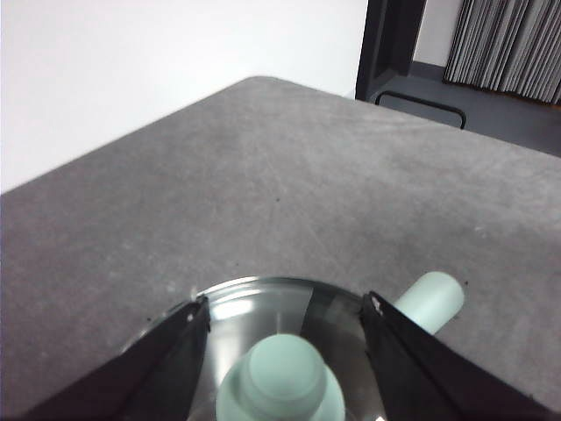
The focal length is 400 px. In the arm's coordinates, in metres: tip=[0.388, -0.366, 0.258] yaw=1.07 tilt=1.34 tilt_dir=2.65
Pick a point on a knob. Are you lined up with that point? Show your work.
Knob: pixel (280, 381)
Going straight down, the gripper lands at: (290, 375)
Gap right in the picture ≈ -0.003 m
Gap up in the picture ≈ -0.003 m
Picture right, in the arm's axes = (cos(yaw), sin(yaw)) = (cos(1.07), sin(1.07)) = (0.480, 0.877)
Picture up, in the arm's axes = (-sin(yaw), cos(yaw)) = (-0.877, 0.480)
Move = gap right * picture right + gap up * picture up = -0.003 * (0.480, 0.877) + (-0.003) * (-0.877, 0.480) = (0.001, -0.004) m
Goal = tip + move = (0.388, -0.366) + (0.001, -0.004) = (0.389, -0.370) m
Length of the move = sqrt(0.001^2 + (-0.004)^2) = 0.004 m
Lined up (within 0.02 m)? 0.004 < 0.02, so yes
